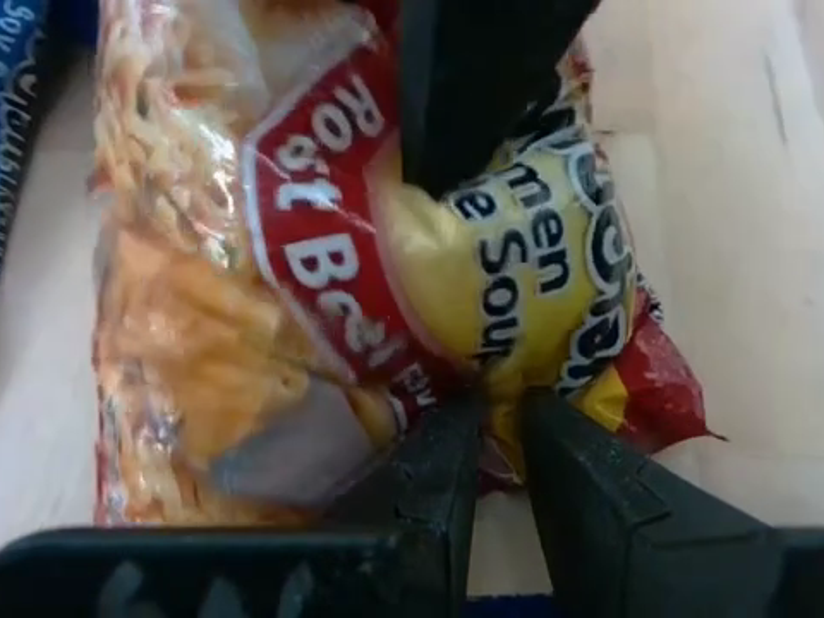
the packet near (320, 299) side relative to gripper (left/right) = left
